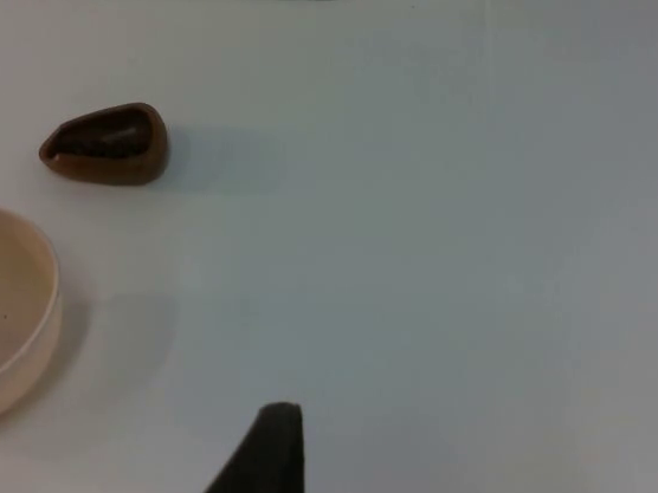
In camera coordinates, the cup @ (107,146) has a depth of 0.553 m.
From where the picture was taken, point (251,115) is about 0.602 m away.
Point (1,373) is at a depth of 0.370 m.
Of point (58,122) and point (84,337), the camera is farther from point (58,122).
